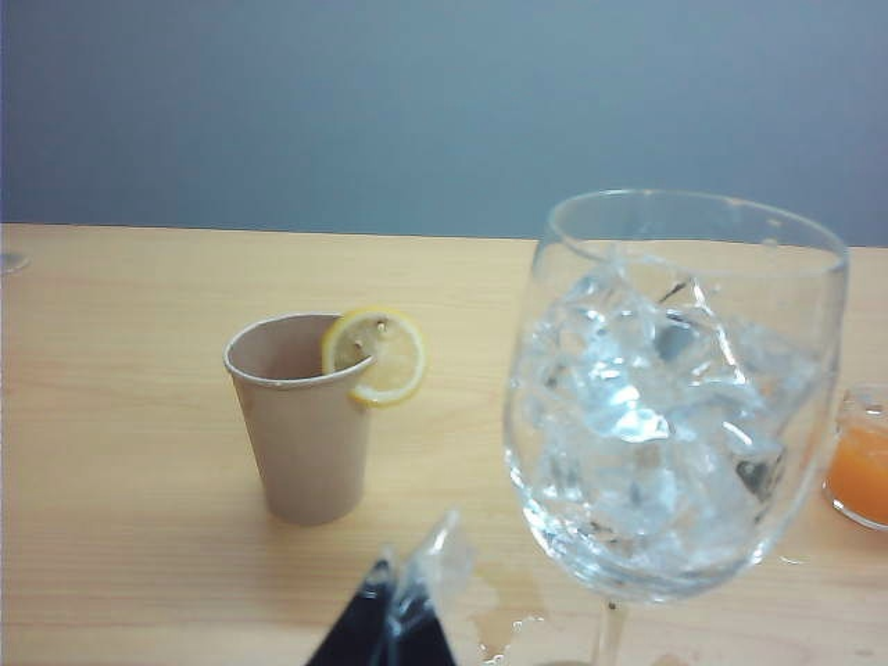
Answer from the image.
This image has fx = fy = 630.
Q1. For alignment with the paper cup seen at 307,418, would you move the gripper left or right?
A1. left

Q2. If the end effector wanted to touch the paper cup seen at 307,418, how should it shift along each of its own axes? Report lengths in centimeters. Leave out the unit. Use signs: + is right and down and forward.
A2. -6.1, 9.5, 17.0

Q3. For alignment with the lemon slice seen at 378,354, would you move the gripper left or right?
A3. left

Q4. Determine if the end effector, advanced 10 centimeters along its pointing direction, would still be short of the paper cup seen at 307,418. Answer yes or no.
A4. yes

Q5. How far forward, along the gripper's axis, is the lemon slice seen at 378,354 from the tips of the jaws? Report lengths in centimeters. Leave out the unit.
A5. 19.4

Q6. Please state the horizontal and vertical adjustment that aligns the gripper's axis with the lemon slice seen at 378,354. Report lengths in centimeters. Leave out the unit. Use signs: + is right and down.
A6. -3.0, 7.5

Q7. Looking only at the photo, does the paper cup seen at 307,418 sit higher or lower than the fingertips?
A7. higher

